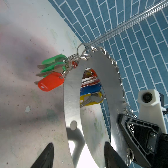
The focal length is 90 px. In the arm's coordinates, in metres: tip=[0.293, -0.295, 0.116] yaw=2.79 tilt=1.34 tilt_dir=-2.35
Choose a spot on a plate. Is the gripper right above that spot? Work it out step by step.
Plate: at (72, 102)
Spot straight below the gripper: (77, 146)
Error right in the image ≈ -0.024 m
Error up in the image ≈ 0.033 m
Image right, in the arm's axes = (cos(yaw), sin(yaw)) = (cos(2.79), sin(2.79)) = (-0.939, 0.344)
Image up, in the arm's axes = (-sin(yaw), cos(yaw)) = (-0.344, -0.939)
Move = error right * image right + error up * image up = -0.024 * (-0.939, 0.344) + 0.033 * (-0.344, -0.939) = (0.011, -0.039) m
Target = tip + move = (0.293, -0.295) + (0.011, -0.039) = (0.304, -0.334) m
Distance to move = sqrt(0.011^2 + (-0.039)^2) = 0.041 m
Lined up (within 0.02 m)? 0.041 >= 0.02, so no
